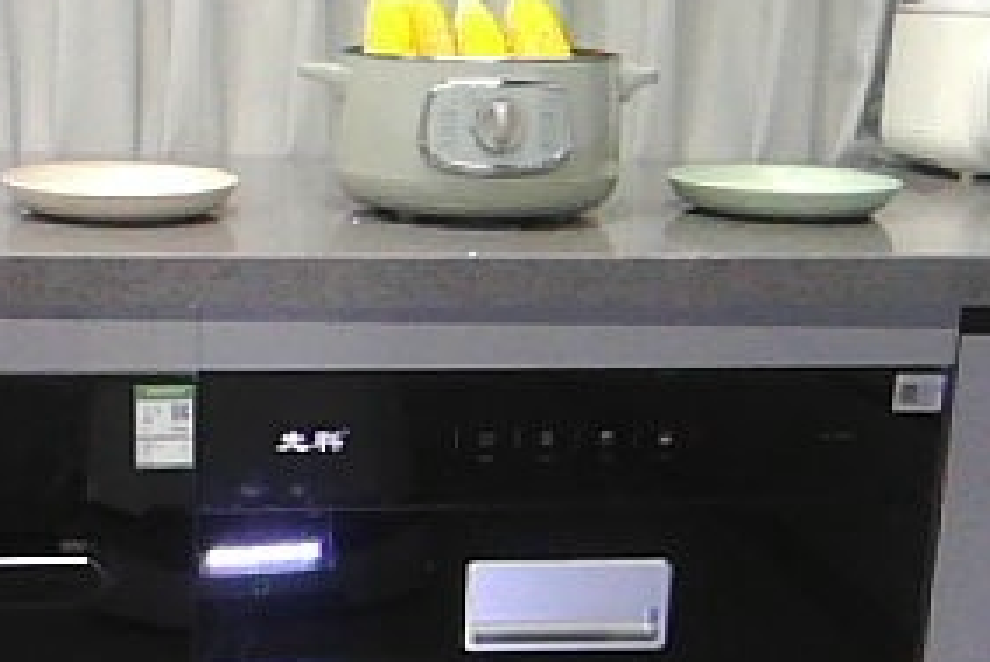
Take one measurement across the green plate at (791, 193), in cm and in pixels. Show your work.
Actual span ~ 18.1 cm
Edges: (669, 187), (892, 198)
Span in the image = sqrt((892 - 669)**2 + (198 - 187)**2) = 223 px
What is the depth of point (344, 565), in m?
1.32
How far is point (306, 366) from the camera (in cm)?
128.0
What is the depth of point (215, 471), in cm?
129.3
